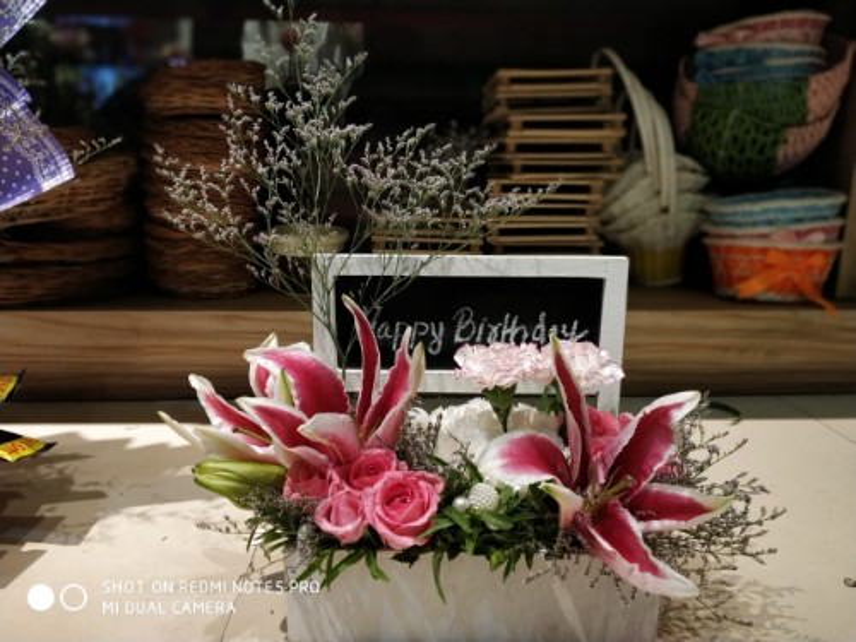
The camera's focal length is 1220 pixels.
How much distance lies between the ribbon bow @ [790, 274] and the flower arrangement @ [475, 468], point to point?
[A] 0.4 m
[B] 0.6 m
B
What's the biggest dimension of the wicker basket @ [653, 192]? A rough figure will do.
0.3 m
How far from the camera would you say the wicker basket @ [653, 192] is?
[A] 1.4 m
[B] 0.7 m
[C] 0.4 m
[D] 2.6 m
A
